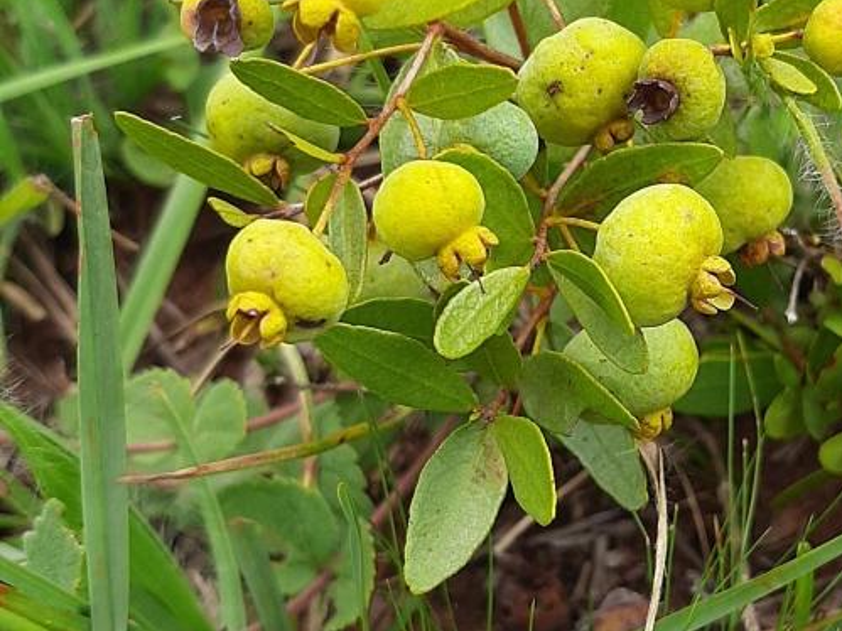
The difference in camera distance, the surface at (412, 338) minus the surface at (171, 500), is -72 mm.
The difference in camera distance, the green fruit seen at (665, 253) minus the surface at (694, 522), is -95 mm.
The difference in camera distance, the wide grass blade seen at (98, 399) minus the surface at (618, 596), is -65 mm.
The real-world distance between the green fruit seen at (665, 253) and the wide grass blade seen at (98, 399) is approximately 97 mm.
